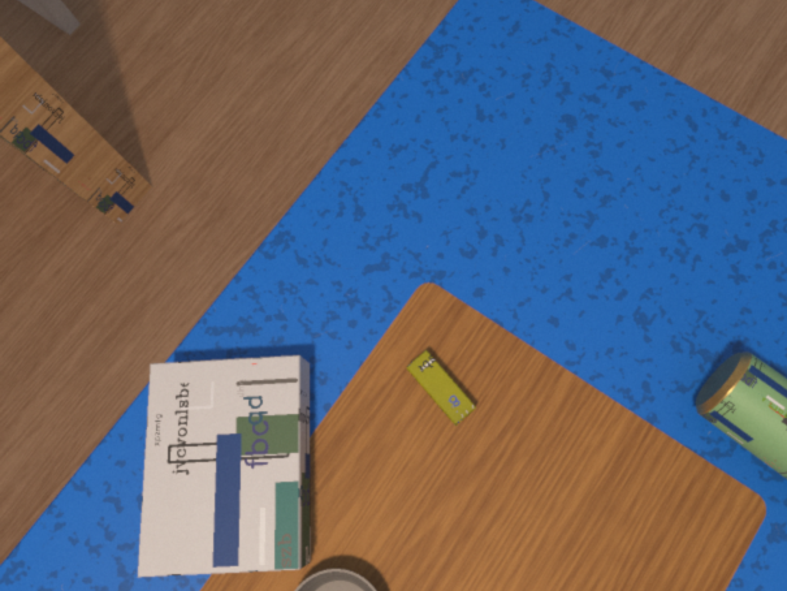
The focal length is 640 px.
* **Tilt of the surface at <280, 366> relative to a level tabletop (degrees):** 0°
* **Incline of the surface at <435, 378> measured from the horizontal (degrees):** 0°
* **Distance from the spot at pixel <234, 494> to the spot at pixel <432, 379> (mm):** 152 millimetres
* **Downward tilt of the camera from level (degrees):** 74°
